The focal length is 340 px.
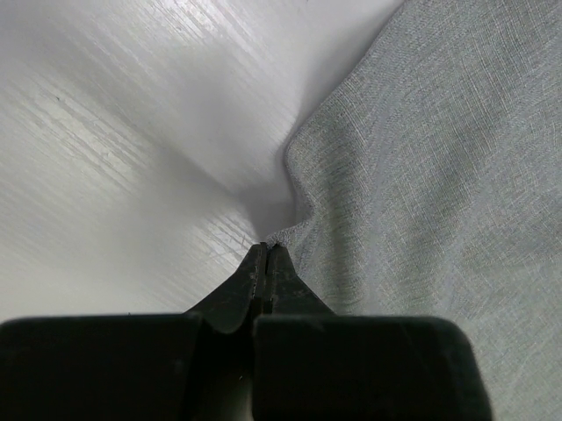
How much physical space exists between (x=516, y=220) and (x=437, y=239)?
0.06m

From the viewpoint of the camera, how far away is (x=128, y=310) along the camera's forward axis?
17.9 cm

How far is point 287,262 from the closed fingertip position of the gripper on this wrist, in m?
0.03

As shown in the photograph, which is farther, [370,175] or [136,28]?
[370,175]

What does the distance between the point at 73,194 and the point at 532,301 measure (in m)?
0.30

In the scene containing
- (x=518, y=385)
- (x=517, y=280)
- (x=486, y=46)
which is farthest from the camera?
(x=518, y=385)

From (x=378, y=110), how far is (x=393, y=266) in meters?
0.09

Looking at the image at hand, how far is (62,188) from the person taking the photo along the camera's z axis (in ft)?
0.49

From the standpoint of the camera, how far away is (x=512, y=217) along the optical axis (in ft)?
0.69

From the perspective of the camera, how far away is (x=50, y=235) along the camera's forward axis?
0.512ft

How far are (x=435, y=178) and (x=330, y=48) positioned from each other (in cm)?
9.1

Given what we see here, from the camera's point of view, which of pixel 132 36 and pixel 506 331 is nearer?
pixel 132 36

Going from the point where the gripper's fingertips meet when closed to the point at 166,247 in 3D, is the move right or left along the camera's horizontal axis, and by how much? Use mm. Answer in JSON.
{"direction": "left", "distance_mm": 52}

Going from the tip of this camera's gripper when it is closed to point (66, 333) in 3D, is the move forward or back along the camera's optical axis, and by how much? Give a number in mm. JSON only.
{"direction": "back", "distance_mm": 116}

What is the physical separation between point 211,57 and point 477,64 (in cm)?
12.9

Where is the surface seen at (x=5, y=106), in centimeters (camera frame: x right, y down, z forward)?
(-10.9, -4.3, 13.4)

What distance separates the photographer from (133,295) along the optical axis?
17.6 centimetres

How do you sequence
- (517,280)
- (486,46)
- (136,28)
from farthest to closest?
(517,280), (486,46), (136,28)

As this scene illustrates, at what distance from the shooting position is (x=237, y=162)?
163mm

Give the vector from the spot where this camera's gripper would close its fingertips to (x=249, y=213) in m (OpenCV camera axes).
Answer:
(-0.011, -0.017, 0.024)

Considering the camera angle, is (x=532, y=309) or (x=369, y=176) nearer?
(x=369, y=176)

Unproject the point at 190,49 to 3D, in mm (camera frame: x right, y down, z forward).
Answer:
(-38, -68, 140)

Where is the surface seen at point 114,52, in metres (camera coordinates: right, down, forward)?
(-0.067, -0.065, 0.135)

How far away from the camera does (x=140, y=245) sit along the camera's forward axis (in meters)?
0.17

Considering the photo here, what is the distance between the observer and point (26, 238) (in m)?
0.15

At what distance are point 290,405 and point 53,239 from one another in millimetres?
167

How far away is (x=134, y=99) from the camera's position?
14.3 centimetres
